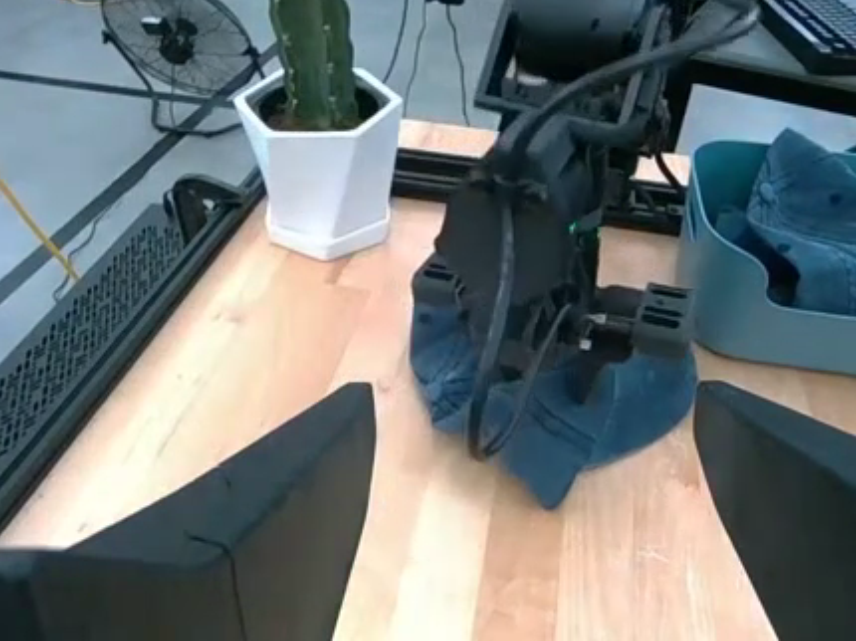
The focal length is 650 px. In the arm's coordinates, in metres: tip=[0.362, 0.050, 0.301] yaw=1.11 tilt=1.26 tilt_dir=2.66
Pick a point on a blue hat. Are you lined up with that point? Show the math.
Blue hat: pixel (574, 434)
Where the gripper would land if it went straight down: below the picture
Gap right in the picture: about 0.080 m
Gap up in the picture: about 0.221 m
Picture right, in the arm's axes = (cos(yaw), sin(yaw)) = (cos(1.11), sin(1.11)) = (0.445, 0.896)
Picture up, in the arm's axes = (-sin(yaw), cos(yaw)) = (-0.896, 0.445)
Move = gap right * picture right + gap up * picture up = 0.080 * (0.445, 0.896) + 0.221 * (-0.896, 0.445) = (-0.162, 0.170) m
Goal = tip + move = (0.362, 0.050) + (-0.162, 0.170) = (0.200, 0.220) m
Length of the move = sqrt((-0.162)^2 + 0.170^2) = 0.235 m
Lined up (within 0.02 m)? 0.235 >= 0.02, so no
